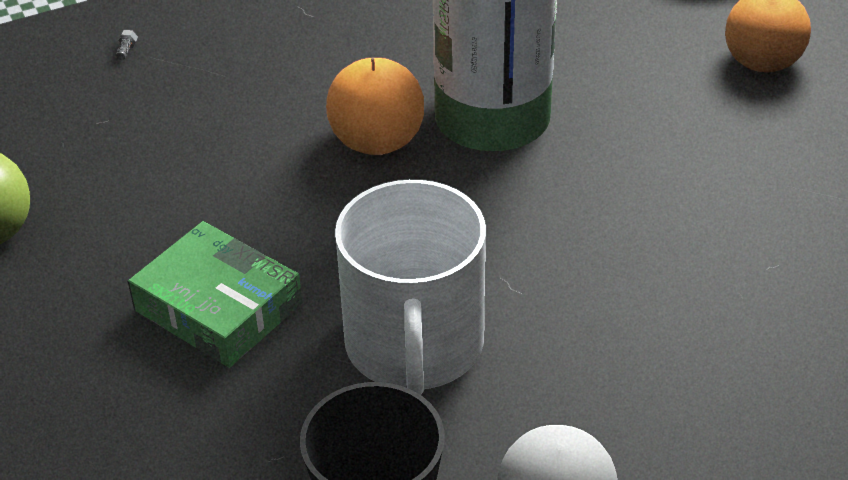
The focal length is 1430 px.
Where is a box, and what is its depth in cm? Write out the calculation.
Pixel: (216, 293)
Edges: (158, 256), (274, 327)
Apparent size = √((274 − 158)² + (327 − 256)²) = 136 px
True size ≈ 9.1 cm
Distance from the camera = focal length × true size / apparent size = 1430 × 9.1 / 136 = 95.7 cm
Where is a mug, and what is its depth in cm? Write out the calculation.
Pixel: (412, 309)
Edges: (340, 287), (484, 287)
Apparent size = 484 − 340 = 144 px
True size ≈ 8.7 cm
Distance from the camera = focal length × true size / apparent size = 1430 × 8.7 / 144 = 86.4 cm
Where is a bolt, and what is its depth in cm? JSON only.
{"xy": [126, 43], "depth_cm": 114.7}
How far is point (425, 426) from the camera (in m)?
0.781
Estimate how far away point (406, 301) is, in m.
0.835
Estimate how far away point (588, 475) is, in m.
0.767
